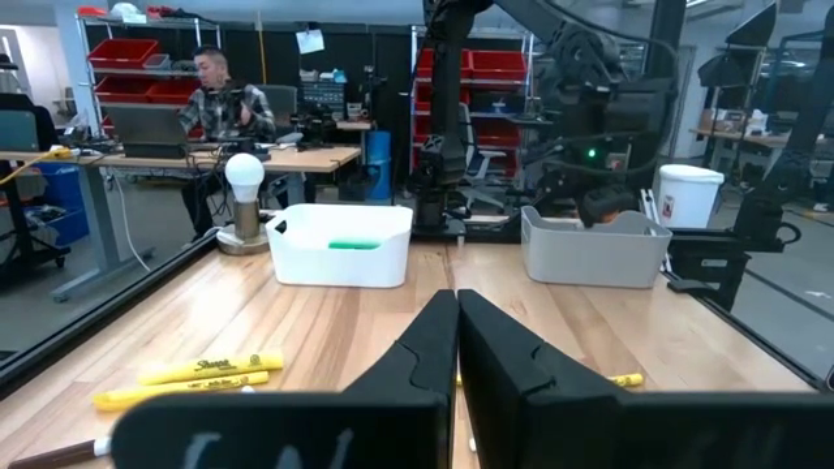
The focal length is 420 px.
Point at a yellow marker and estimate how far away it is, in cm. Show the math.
Position in the image: (203, 369)
Endpoints: (139, 376), (281, 359)
Span in the image = sqrt((281 - 139)**2 + (376 - 359)**2) = 143 px
Actual span ~ 12.9 cm
Depth = focal length * actual span / span in the image = 420 * 12.9 / 143 = 37.9 cm
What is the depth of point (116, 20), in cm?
362.2
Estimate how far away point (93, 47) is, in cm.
367.5
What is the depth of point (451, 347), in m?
0.074
